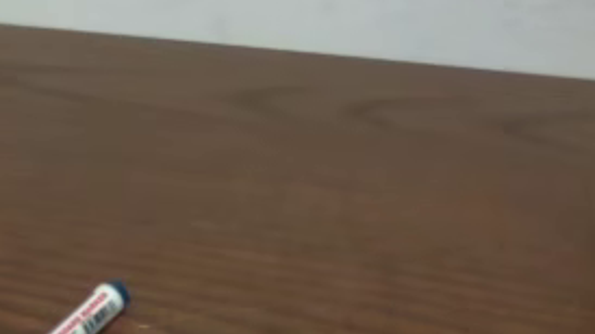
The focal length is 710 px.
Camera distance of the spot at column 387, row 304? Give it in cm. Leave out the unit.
36.5

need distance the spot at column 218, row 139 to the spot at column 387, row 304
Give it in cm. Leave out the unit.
17.8

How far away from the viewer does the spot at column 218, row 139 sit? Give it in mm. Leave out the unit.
483

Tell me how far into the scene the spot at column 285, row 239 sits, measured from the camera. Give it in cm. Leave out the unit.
40.0

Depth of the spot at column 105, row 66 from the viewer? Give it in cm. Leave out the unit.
56.5

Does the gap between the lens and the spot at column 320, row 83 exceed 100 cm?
no

